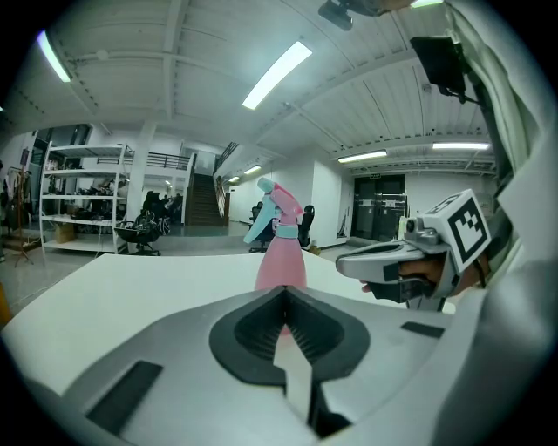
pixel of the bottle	[281, 259]
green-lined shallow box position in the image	not in view
